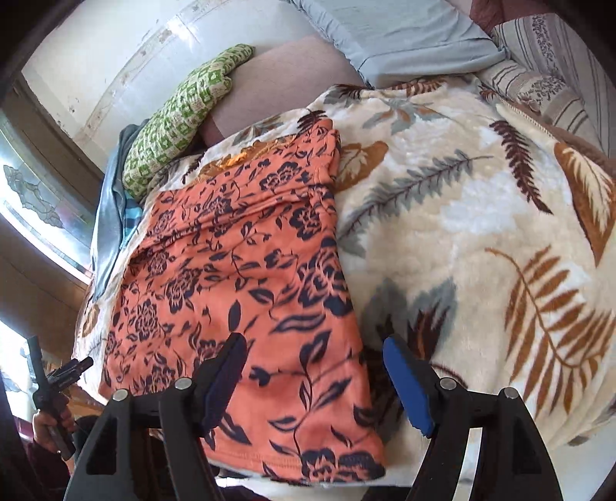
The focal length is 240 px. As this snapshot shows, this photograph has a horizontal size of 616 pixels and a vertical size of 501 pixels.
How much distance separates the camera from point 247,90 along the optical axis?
492 mm

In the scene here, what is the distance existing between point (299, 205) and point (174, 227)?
260 millimetres

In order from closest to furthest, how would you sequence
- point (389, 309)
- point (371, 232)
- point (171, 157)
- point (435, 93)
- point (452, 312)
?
point (452, 312) → point (389, 309) → point (371, 232) → point (435, 93) → point (171, 157)

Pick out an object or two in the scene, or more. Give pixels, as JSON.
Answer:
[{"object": "grey pillow", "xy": [400, 34]}]

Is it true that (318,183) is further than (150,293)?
No

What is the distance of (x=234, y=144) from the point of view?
540mm

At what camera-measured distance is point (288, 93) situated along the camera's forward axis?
0.495 meters

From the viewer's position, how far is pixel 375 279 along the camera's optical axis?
212mm

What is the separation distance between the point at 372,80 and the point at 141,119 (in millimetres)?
1094

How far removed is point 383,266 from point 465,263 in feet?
0.260

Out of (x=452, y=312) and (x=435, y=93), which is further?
(x=435, y=93)

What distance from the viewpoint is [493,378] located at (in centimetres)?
12.9

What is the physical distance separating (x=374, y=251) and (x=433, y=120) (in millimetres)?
275

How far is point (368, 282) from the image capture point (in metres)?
0.213

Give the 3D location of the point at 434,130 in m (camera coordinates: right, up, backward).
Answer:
(0.192, 0.224, -0.290)

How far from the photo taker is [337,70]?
0.433 meters

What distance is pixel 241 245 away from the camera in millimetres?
302

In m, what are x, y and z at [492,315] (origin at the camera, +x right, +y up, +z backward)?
(0.148, -0.035, -0.151)
